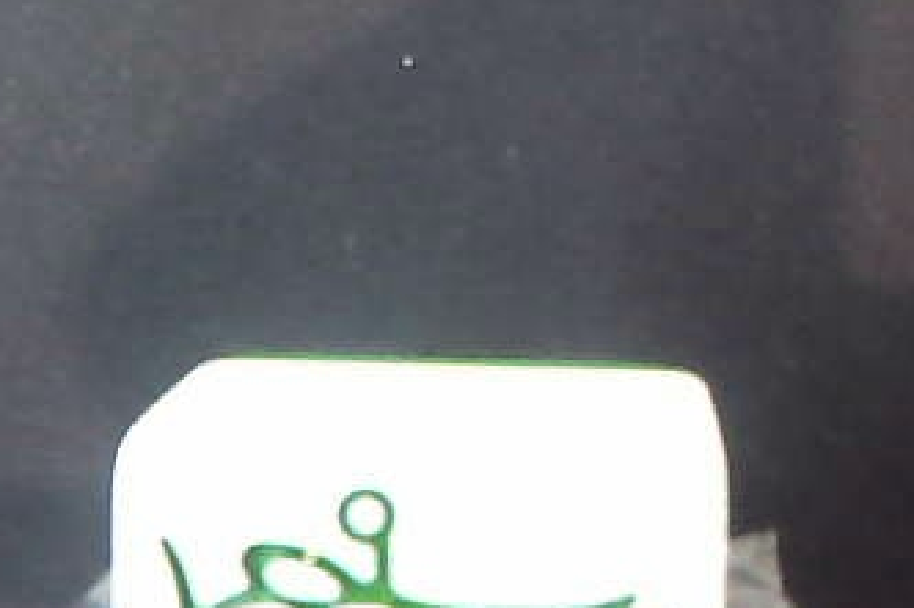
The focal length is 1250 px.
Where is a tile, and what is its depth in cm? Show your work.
Location: (414, 573)
Edges: (111, 568), (725, 568)
Apparent span = 725 − 111 = 614 px
Actual span ≈ 4.4 cm
Distance from the camera = focal length × actual span / apparent span = 1250 × 4.4 / 614 = 9.0 cm
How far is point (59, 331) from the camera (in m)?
0.168
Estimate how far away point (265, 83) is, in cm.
16.9
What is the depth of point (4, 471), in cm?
16.5
